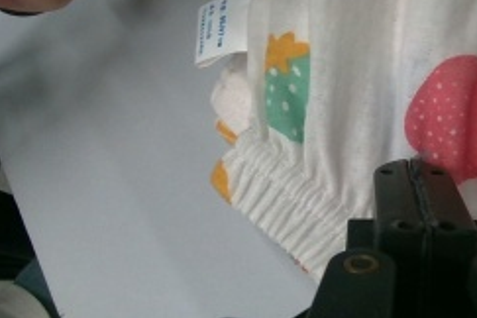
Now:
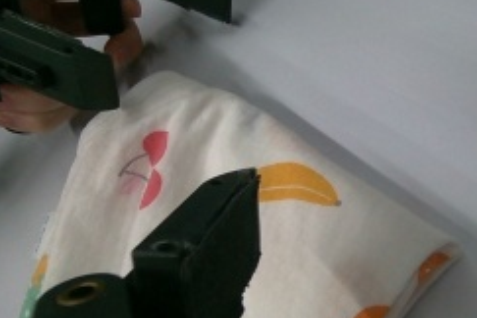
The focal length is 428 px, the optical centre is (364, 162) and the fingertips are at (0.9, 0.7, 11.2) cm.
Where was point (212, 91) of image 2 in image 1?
out of view
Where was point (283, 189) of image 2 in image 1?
out of view
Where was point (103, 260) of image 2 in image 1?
[373, 38]
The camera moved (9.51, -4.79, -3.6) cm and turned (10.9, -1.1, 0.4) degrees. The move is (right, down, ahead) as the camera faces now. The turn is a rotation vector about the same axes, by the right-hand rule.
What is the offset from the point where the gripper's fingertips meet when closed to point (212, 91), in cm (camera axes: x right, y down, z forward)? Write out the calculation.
Match in image 1: out of view, so can't triangulate
Estimated depth ≈ 16.9 cm
Right of the camera = (x − centre x) × depth ÷ focal length = (212 − 364) × 16.9 ÷ 428 = -6.0 cm
Down from the camera = (y − centre y) × depth ÷ focal length = (91 − 162) × 16.9 ÷ 428 = -2.8 cm
Offset = (right, down, depth) − fingertips = (-6.0, -2.8, 16.9) − (0.9, 0.7, 11.2) = (-6.9, -3.5, 5.7) cm
Is that point where the fingertips would close? no
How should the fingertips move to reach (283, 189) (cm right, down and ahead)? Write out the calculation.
Match in image 1: out of view, so can't triangulate
Estimated depth ≈ 13.3 cm
Right of the camera = (x − centre x) × depth ÷ focal length = (283 − 364) × 13.3 ÷ 428 = -2.5 cm
Down from the camera = (y − centre y) × depth ÷ focal length = (189 − 162) × 13.3 ÷ 428 = 0.8 cm
Offset = (right, down, depth) − fingertips = (-2.5, 0.8, 13.3) − (0.9, 0.7, 11.2) = (-3.4, 0.1, 2.1) cm
Is that point where the fingertips would close? no
